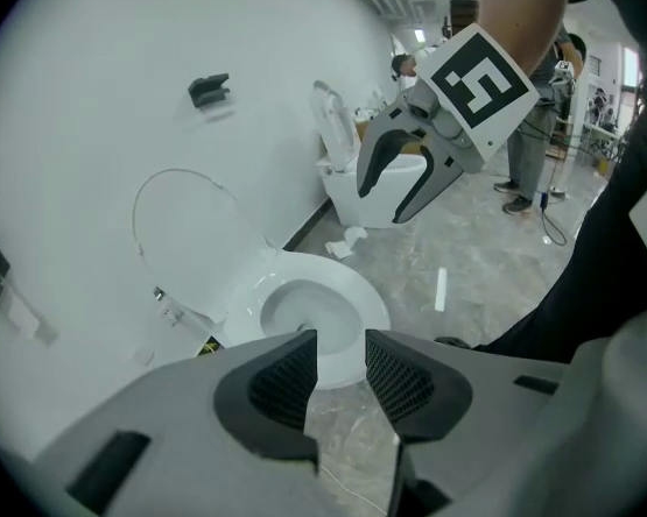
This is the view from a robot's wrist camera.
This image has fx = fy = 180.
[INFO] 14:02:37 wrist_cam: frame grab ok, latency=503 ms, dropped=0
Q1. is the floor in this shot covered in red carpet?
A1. No, the floor is grey and shiny, not red carpet.

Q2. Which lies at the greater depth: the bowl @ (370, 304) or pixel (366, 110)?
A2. Pixel (366, 110).

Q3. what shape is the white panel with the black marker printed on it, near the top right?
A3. It's square.

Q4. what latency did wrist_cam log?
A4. 503 ms

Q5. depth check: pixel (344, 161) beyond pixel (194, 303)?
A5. Yep.

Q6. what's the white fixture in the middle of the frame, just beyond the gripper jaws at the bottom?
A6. A toilet

